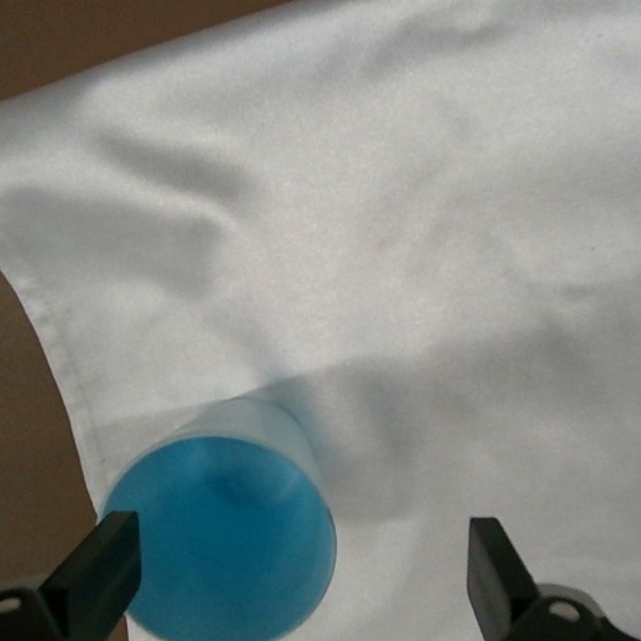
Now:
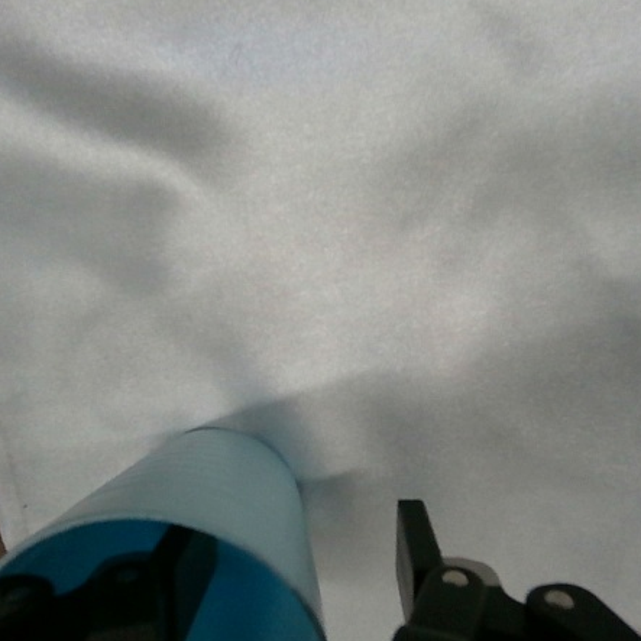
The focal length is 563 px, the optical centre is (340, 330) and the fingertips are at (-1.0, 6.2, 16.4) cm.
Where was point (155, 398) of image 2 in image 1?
[201, 376]
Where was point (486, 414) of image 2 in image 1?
[444, 384]
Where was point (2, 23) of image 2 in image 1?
[103, 115]
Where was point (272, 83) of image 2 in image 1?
[286, 149]
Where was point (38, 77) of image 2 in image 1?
[126, 150]
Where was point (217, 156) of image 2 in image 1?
[248, 201]
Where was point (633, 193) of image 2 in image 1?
[543, 221]
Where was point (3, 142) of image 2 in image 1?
[101, 195]
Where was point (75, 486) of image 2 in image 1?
[141, 444]
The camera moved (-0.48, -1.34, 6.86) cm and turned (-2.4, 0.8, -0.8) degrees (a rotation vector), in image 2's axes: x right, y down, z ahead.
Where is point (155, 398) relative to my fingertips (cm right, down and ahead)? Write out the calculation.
Same point in image 1: (201, 376)
Lens distortion: small
Without the rotation = (201, 376) rotated by (2.4, -0.8, 0.8) degrees = (193, 350)
Shift in y = 350 − 398 = -48 px
Pixels from centre = 350 − 330 = 20 px
Depth = (focal length × move down − pixels from centre × move ahead) / shift = (563 × (-1.34) − 20 × 6.86) / (-48) = (-754.42 − 137.2) / (-48) = -891.62 / (-48) = 18.6 cm
Right of the camera = (x − centre x) × depth / focal length = (155 − 340) × 18.6 / 563 = -6.1 cm
Down from the camera = (y − centre y) × depth / focal length = (398 − 330) × 18.6 / 563 = 2.2 cm
From the fingertips = (right, down, depth) − fingertips = (-6.1, 2.2, 18.6) − (-1.0, 6.2, 16.4) = (-5.1, -4.0, 2.2) cm
Between the fingers? no
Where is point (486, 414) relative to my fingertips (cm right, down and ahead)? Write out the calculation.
Same point in image 1: (444, 384)
Lens distortion: small
Without the rotation = (444, 384) rotated by (2.4, -0.8, 0.8) degrees = (435, 362)
Shift in y = 362 − 414 = -52 px
Pixels from centre = 362 − 330 = 32 px
Depth = (focal length × move down − pixels from centre × move ahead) / shift = (563 × (-1.34) − 32 × 6.86) / (-52) = (-754.42 − 219.52) / (-52) = -973.94 / (-52) = 18.7 cm
Right of the camera = (x − centre x) × depth / focal length = (486 − 340) × 18.7 / 563 = 4.8 cm
Down from the camera = (y − centre y) × depth / focal length = (414 − 330) × 18.7 / 563 = 2.8 cm
From the fingertips = (right, down, depth) − fingertips = (4.8, 2.8, 18.7) − (-1.0, 6.2, 16.4) = (5.8, -3.4, 2.3) cm
Between the fingers? no
